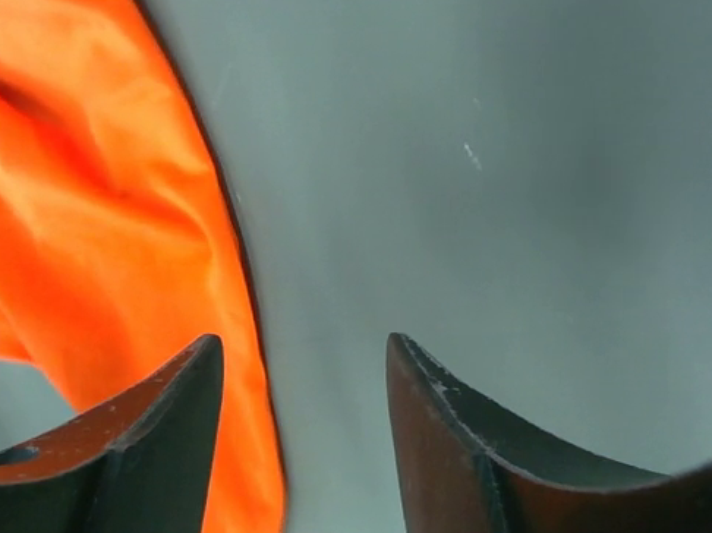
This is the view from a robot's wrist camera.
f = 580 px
20 cm: is point (437, 412) farther than that from the camera? no
How much farther from the camera is point (359, 195) than point (512, 62)? Roughly is fine. Roughly 4 cm.
Point (588, 85) or point (331, 44): which one is nearer the camera? Point (588, 85) sits closer.
